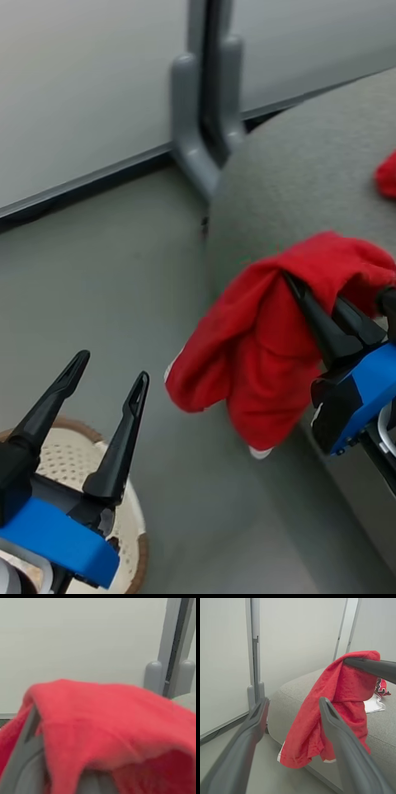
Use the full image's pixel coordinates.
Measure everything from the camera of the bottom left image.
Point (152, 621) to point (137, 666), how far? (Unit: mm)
About 121 mm apart.

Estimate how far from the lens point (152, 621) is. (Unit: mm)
That's 657 mm.

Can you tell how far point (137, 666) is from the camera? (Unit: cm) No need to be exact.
It's 73 cm away.

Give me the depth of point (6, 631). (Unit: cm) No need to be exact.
64 cm, roughly.

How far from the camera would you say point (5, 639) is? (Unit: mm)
Looks like 650 mm.

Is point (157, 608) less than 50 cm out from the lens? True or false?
False

